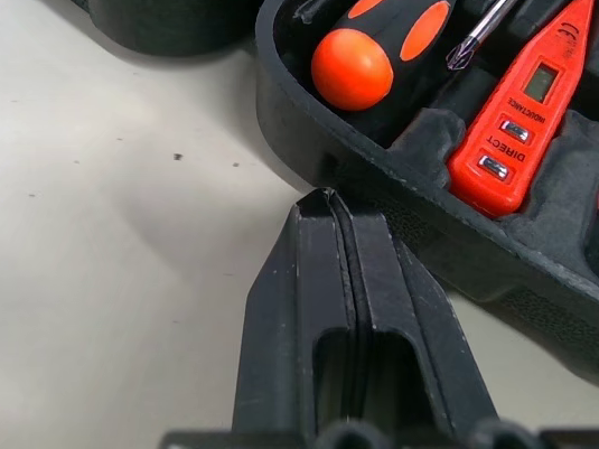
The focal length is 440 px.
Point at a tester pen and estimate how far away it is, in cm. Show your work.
Location: (523, 108)
Endpoints: (497, 85), (562, 116)
Apparent size = sqrt((562 - 497)**2 + (116 - 85)**2) = 72 px
Real size ~ 1.8 cm
Depth = focal length * real size / apparent size = 440 * 1.8 / 72 = 11.0 cm
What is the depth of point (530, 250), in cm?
8.5
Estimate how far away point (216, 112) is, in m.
0.12
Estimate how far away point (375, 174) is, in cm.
8.8
